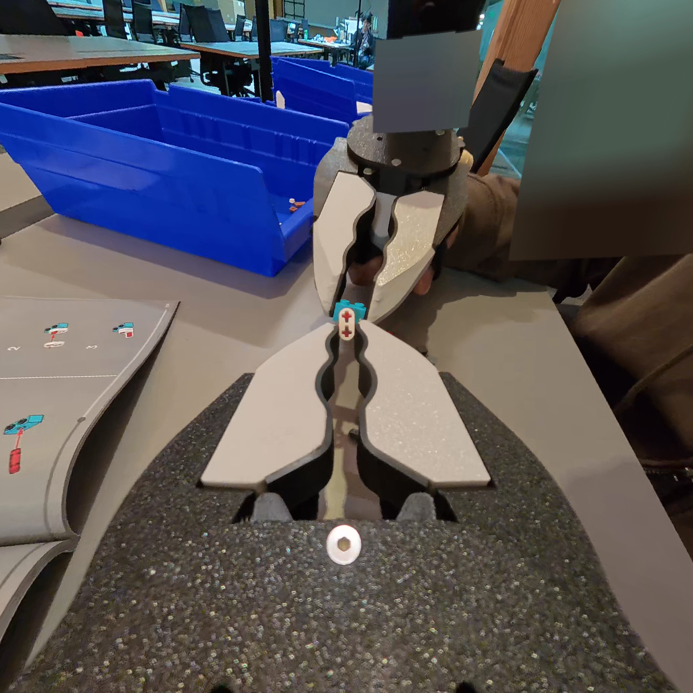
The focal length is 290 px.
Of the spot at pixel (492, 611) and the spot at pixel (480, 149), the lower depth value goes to the spot at pixel (492, 611).
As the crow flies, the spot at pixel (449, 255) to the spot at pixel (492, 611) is 0.30 meters.
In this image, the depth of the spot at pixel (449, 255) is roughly 0.30 meters.
